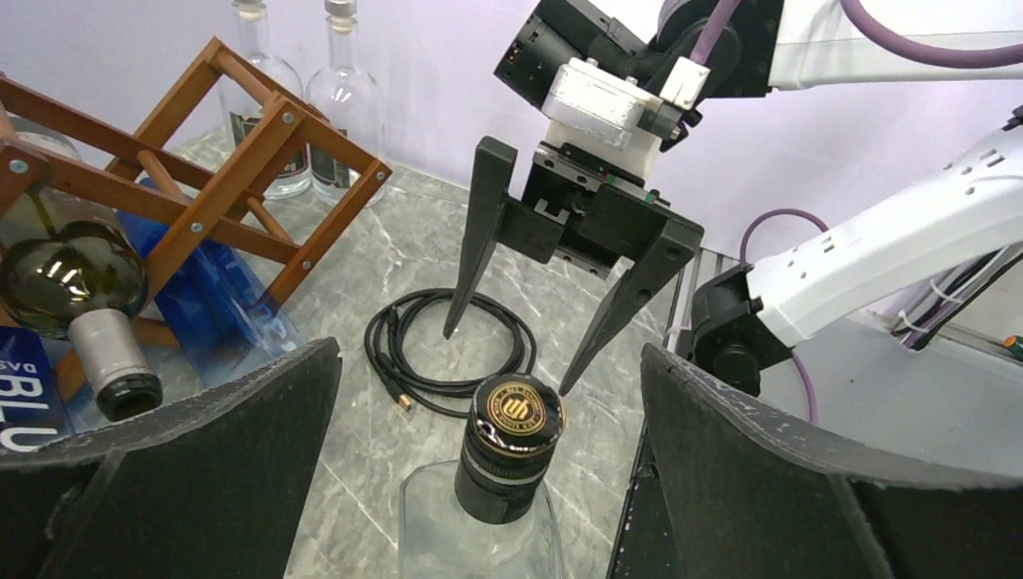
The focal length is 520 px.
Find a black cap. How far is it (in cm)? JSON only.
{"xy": [516, 410], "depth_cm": 15.4}
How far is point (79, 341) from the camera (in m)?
0.287
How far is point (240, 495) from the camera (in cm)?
9.6
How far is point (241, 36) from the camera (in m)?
0.565
